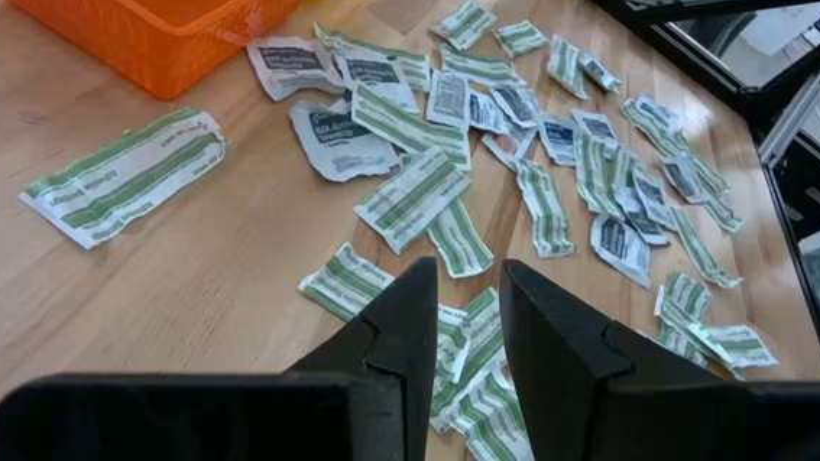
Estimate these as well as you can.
Tell me the along-axis distance from the gripper's tips to the green-striped adhesive bandage packet near column 90, row 198. Answer in centimetres. Format: JSON
Answer:
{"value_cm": 8.4}
Tell me the along-axis distance from the gripper's tips to the orange basket near column 143, row 20. Answer in centimetres. Format: JSON
Answer:
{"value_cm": 10.2}
Is the orange basket near column 143, row 20 positioned to the left or right of the gripper in this frame? Format: JSON
Answer:
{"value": "left"}
So is the green-striped adhesive bandage packet near column 90, row 198 left of the fingers, or right of them? Format: JSON
Answer:
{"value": "left"}
Along the tool's up/down axis, how far is the orange basket near column 143, row 20 from the gripper's pointing line? Answer in centimetres. Format: JSON Use signs: + is up.
Answer:
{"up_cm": 6.1}
